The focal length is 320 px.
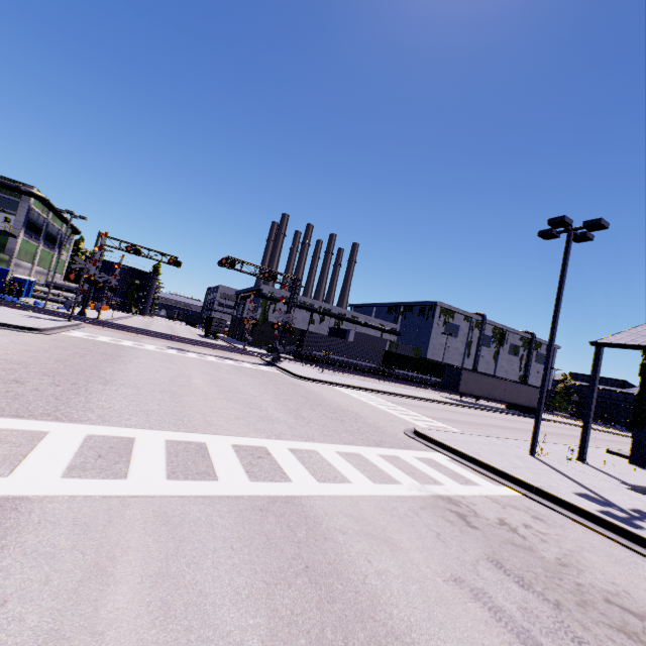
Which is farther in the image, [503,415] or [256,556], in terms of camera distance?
[503,415]

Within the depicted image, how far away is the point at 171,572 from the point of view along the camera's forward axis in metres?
3.37

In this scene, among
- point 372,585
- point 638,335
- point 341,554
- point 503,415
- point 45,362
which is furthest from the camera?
point 503,415

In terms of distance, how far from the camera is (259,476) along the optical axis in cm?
611

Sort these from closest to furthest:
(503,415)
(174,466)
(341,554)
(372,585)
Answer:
1. (372,585)
2. (341,554)
3. (174,466)
4. (503,415)

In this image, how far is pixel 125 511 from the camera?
420 cm

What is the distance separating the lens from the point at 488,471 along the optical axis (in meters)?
9.93

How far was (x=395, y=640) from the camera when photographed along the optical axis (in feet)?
10.4

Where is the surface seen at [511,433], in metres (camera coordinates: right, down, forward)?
(12.08, 7.09, 20.72)

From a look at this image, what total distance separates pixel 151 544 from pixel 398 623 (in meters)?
2.84

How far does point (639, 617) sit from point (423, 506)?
123 inches

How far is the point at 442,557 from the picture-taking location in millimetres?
4809

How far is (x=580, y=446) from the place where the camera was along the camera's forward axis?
14570 mm

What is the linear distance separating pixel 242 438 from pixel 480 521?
5487 mm

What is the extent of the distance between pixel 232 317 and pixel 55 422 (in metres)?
68.4

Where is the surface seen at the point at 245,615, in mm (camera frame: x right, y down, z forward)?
(-735, 2781, 3074)

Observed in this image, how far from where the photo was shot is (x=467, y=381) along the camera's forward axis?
36719mm

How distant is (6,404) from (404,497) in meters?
8.57

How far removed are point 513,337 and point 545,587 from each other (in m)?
77.4

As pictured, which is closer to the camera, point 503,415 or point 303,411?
point 303,411

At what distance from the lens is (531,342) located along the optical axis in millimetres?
71812

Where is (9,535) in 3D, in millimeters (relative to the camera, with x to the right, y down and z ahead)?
(-3277, 2221, 3377)

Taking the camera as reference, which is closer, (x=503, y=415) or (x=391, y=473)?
(x=391, y=473)
